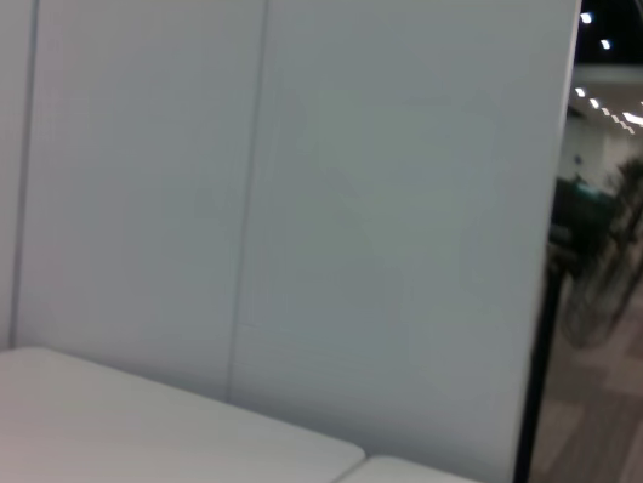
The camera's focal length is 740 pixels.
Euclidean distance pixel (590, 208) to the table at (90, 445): 50 in
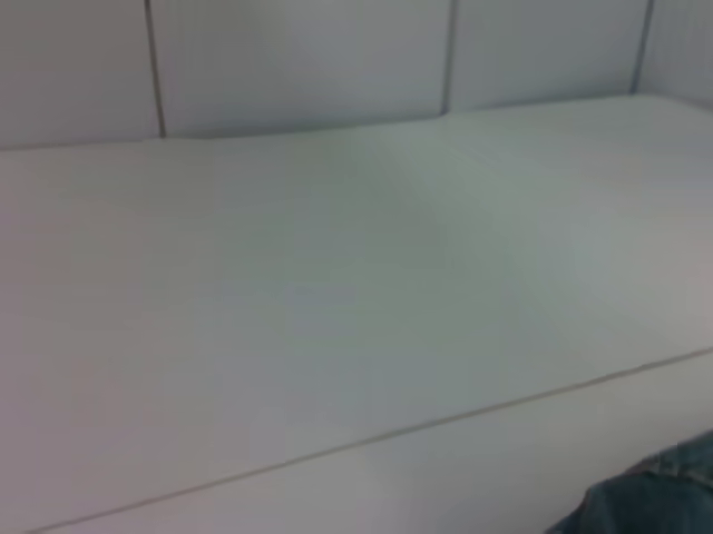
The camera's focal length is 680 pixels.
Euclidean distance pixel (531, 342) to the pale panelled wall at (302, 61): 21 in
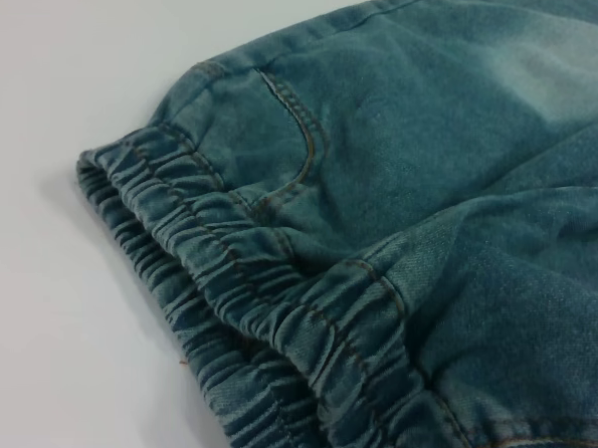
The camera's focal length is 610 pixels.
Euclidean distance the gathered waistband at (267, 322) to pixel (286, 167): 4 in
